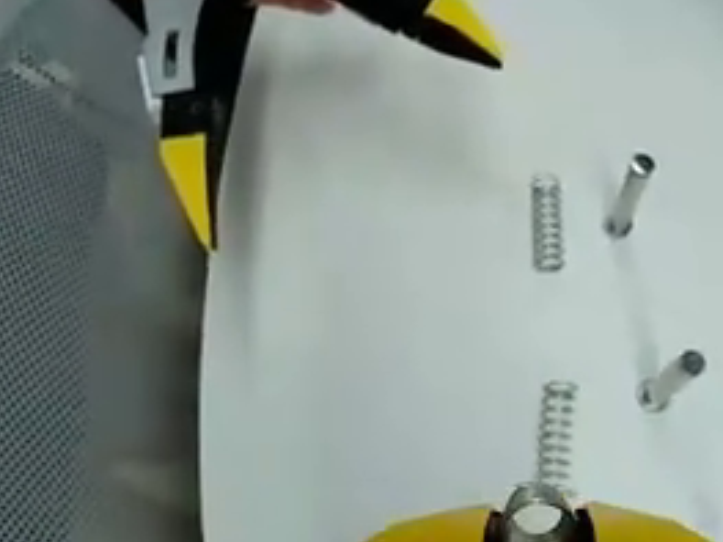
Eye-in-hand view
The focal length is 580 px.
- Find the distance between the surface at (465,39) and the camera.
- 25.9cm
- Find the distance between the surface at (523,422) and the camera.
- 25.2cm
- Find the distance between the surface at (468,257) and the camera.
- 29.5cm
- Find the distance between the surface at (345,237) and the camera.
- 31.5cm
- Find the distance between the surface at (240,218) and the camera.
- 33.5cm
